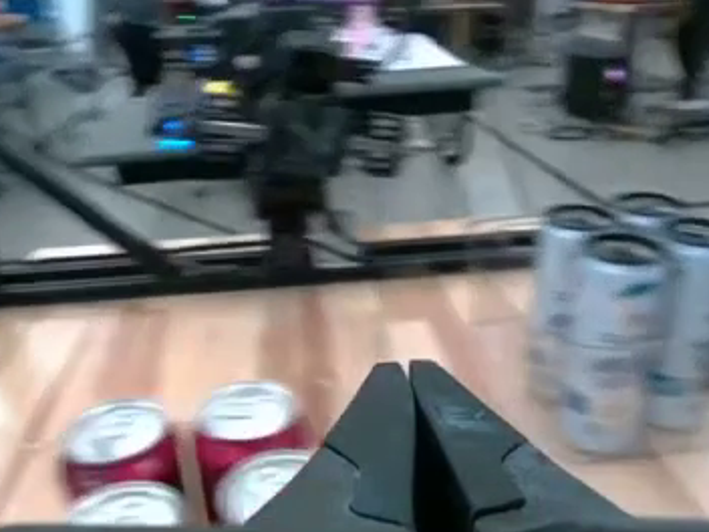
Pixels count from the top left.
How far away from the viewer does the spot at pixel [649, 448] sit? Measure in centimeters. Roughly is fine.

Roughly 49 centimeters

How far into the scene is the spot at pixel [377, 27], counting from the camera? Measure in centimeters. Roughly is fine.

Roughly 140 centimeters

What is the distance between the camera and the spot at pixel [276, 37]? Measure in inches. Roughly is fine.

Roughly 23 inches

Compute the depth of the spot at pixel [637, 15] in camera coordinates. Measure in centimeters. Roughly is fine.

Roughly 507 centimeters

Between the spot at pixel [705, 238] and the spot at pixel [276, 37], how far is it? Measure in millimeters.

Roughly 390 millimeters

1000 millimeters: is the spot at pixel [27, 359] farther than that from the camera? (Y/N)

N

